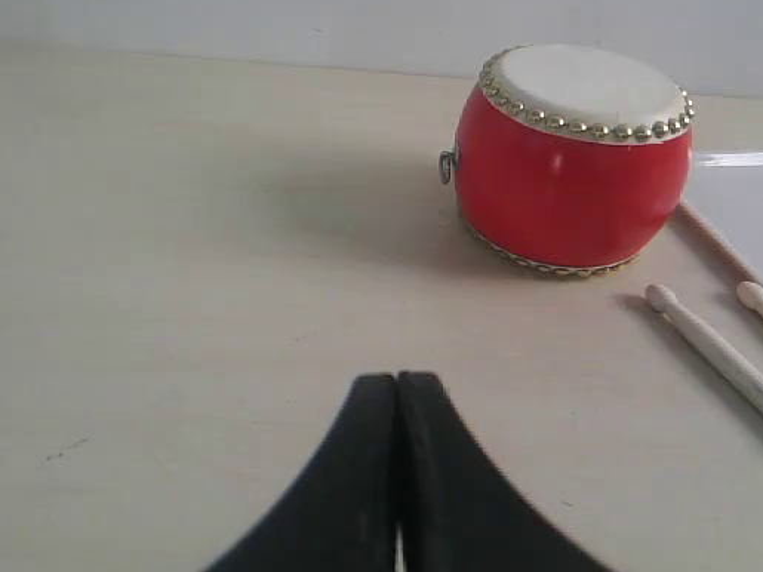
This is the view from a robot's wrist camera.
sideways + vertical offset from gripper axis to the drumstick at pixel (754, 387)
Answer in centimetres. 18.4 cm right, then 13.3 cm down
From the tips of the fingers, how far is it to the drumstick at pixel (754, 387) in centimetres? 31.7 cm
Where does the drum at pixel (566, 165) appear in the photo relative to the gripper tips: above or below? above
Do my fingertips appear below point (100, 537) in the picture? no
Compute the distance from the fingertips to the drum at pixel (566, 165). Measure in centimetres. 29.0 cm
